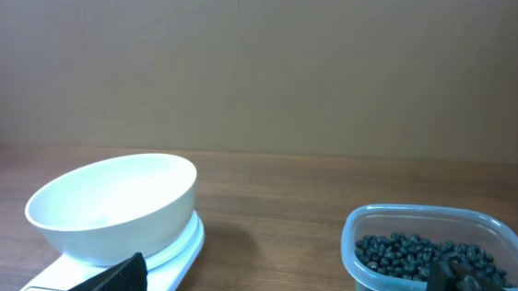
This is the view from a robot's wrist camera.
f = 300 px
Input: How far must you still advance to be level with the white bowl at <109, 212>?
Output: 24.8 cm
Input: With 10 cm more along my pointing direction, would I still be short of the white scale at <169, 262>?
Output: yes
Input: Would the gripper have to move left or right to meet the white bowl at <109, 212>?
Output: left
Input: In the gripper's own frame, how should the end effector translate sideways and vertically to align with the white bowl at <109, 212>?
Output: left by 23.7 cm / down by 14.4 cm
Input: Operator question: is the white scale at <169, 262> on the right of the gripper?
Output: no
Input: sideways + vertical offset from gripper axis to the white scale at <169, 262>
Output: left by 13.6 cm / down by 16.4 cm
